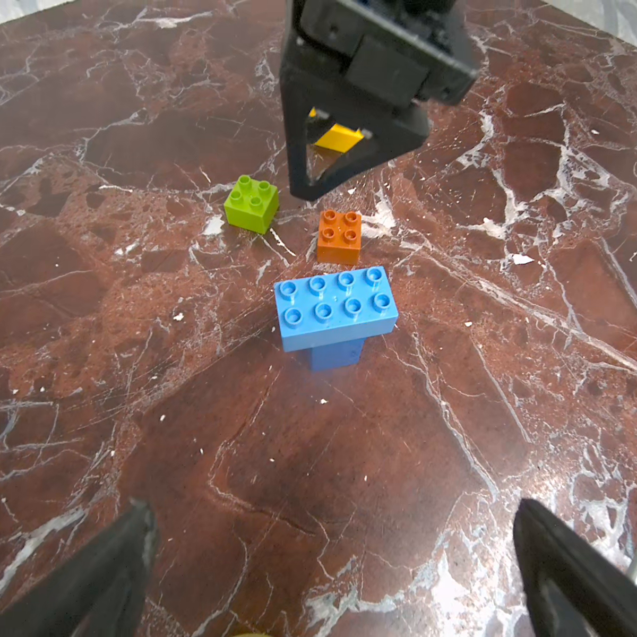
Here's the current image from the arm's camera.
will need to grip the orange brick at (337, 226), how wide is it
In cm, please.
~3.0 cm
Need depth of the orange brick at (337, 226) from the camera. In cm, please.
~26.8 cm
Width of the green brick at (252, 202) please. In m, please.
~0.036 m
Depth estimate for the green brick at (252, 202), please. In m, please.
~0.270 m
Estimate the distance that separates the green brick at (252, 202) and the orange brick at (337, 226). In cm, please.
~6.7 cm
